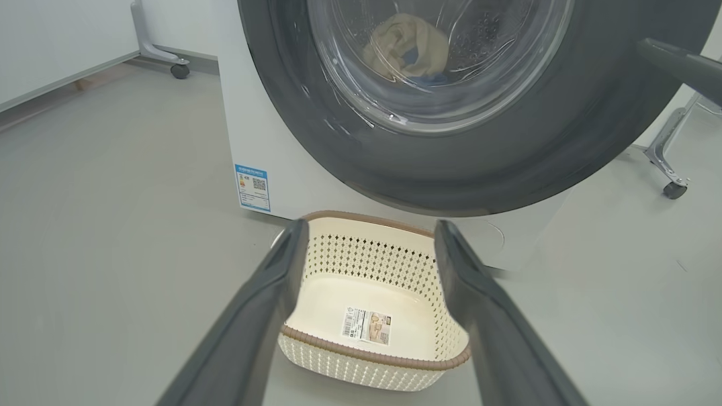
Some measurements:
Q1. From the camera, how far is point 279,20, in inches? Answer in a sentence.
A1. From the viewpoint of this photo, point 279,20 is 16.0 inches away.

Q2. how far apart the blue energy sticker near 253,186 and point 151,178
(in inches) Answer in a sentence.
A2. The direct distance between the blue energy sticker near 253,186 and point 151,178 works out to 11.9 inches.

